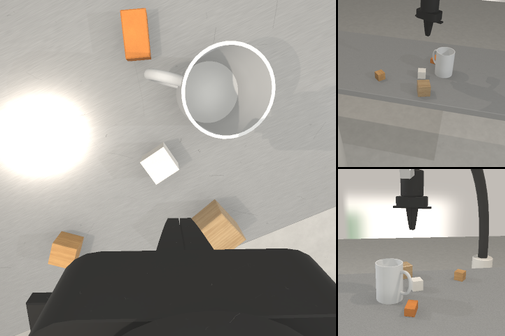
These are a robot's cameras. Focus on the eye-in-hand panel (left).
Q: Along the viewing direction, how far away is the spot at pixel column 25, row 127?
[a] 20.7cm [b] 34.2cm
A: [b]
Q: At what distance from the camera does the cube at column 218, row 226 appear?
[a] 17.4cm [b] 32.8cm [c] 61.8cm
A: [b]
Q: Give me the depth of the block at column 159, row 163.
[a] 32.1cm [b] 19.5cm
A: [a]
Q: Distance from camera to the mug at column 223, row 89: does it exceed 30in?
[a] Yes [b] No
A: [b]
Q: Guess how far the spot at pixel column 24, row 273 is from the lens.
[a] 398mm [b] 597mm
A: [a]
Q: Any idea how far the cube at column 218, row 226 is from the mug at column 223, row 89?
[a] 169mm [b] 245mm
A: [a]
